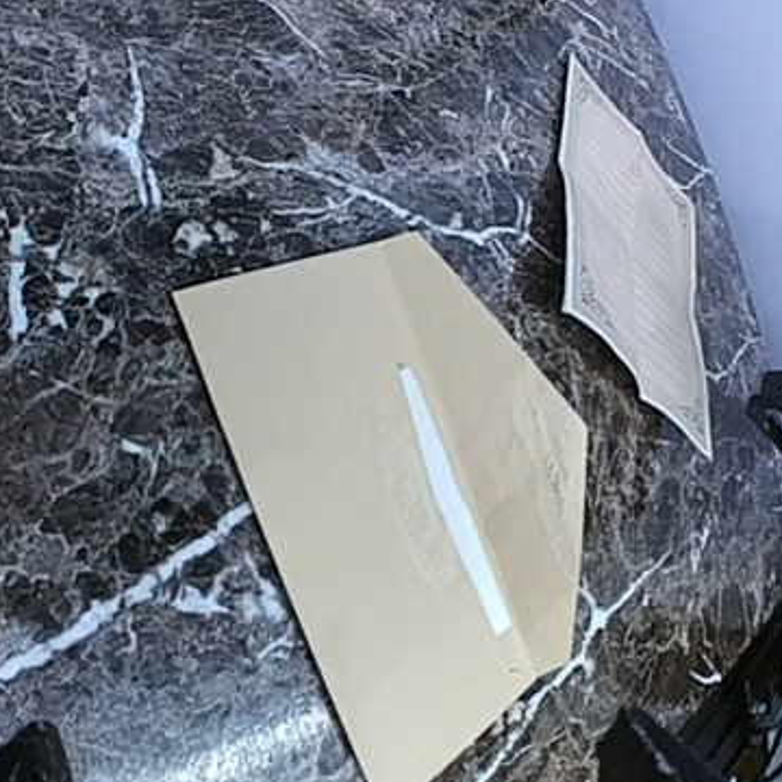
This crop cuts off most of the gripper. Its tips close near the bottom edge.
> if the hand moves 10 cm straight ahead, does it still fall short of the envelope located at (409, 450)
Yes.
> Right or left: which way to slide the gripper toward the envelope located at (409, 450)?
Right.
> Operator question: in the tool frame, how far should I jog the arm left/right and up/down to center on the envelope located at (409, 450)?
3.3 cm to the right / 6.9 cm down.
